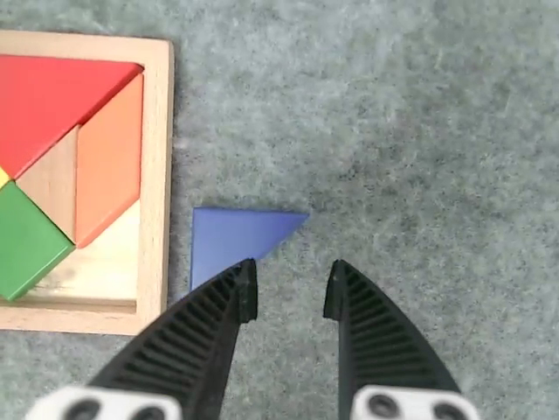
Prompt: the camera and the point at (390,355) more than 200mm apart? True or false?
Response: false

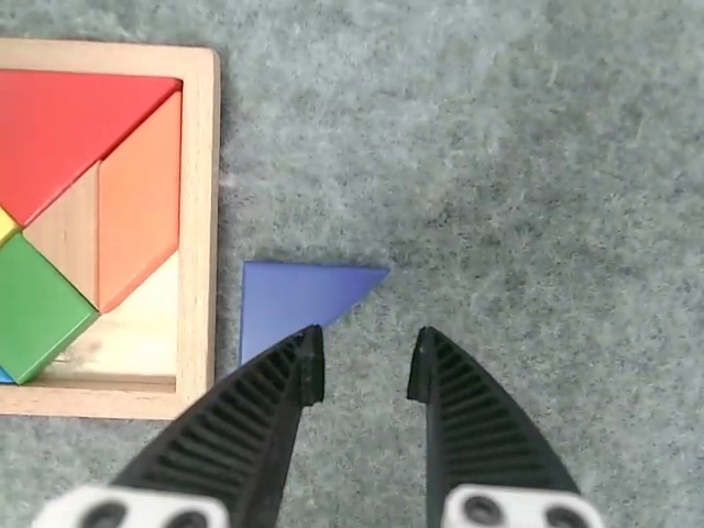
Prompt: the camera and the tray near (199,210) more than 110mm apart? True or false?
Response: true

